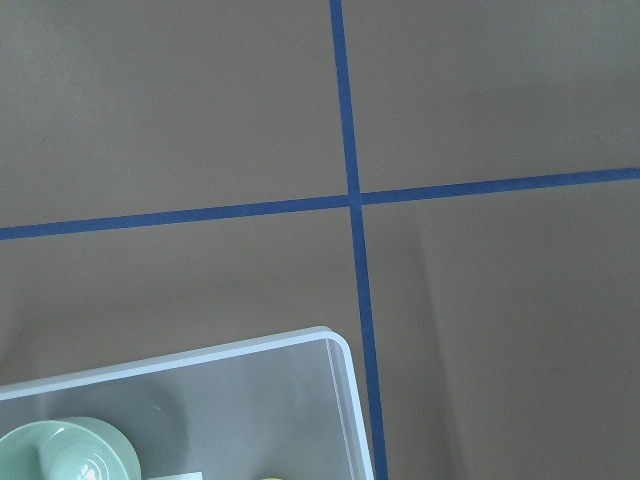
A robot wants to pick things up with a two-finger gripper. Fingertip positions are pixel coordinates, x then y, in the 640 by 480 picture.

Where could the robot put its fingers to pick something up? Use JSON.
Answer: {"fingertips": [[326, 377], [370, 343]]}

